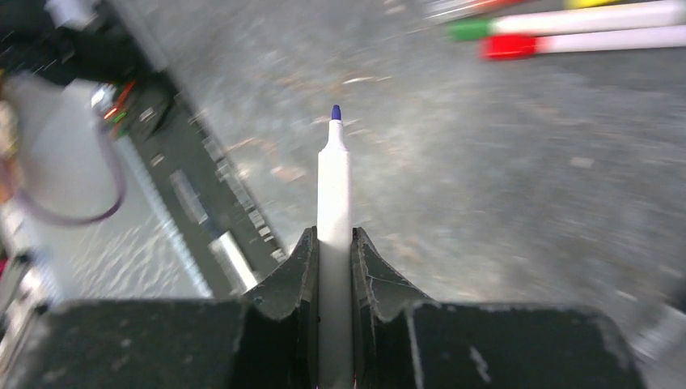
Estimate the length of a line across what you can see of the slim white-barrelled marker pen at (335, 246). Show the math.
Actual size ≈ 1.1 cm
Opposite edges: (319, 247), (350, 246)
Apparent size = √((350 − 319)² + (247 − 246)²) = 31 px
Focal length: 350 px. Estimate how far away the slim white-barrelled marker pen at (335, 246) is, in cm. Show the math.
Depth = focal length × actual size ÷ apparent size = 350 × 1.1 ÷ 31 = 12.4 cm
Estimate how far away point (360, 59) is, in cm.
27.3
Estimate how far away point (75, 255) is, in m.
0.55
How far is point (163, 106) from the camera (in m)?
0.40
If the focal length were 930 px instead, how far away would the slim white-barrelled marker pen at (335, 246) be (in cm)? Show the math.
Depth = focal length × actual size ÷ apparent size = 930 × 1.1 ÷ 31 = 33.0 cm
